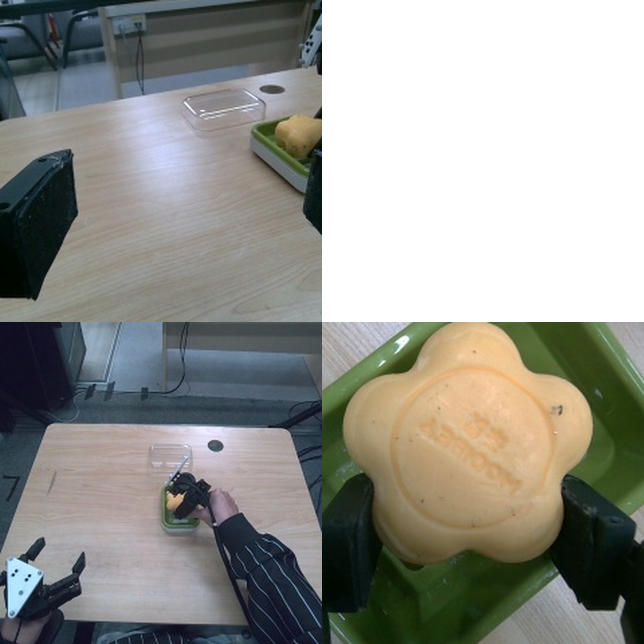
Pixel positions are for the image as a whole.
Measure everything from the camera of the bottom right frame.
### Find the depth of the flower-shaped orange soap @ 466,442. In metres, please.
~0.067 m

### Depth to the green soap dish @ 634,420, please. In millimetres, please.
~109 mm

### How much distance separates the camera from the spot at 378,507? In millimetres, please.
~73 mm

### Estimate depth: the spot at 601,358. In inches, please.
~4.0 in

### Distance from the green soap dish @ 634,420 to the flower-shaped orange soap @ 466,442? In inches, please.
~2.7 in

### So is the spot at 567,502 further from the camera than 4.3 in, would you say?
Nope

